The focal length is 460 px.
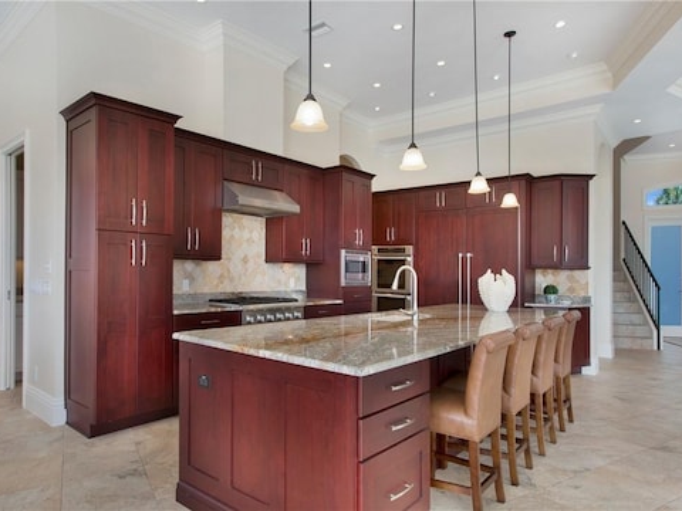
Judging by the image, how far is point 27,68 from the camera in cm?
404

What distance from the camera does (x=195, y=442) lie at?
2356 mm

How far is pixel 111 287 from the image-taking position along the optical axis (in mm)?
3373

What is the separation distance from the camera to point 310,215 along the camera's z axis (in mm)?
5623

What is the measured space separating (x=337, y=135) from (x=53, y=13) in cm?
387

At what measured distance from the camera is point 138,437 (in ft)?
10.9

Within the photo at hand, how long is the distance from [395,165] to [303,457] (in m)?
6.80

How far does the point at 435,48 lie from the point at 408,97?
149 cm

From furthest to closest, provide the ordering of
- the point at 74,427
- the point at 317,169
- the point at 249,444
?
the point at 317,169, the point at 74,427, the point at 249,444

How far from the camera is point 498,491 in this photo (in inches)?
102

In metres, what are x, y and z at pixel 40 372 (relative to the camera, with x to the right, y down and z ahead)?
(-2.59, 1.01, 3.79)

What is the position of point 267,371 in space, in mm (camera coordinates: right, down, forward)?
(-334, 522, 2051)

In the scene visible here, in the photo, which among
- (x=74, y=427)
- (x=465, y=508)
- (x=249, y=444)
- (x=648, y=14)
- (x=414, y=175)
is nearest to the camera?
(x=249, y=444)

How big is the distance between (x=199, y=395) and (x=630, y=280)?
9.19 metres

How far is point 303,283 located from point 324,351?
12.7ft

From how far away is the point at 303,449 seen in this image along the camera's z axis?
1.92 m

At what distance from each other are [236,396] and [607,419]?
3.55 meters

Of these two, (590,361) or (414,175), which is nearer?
(590,361)

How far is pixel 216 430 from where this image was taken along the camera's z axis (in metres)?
2.25

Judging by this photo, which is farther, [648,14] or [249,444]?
[648,14]

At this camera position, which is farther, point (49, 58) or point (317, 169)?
point (317, 169)

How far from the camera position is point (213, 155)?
445 centimetres

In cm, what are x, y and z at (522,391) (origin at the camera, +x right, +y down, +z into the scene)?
(109, 82, 286)
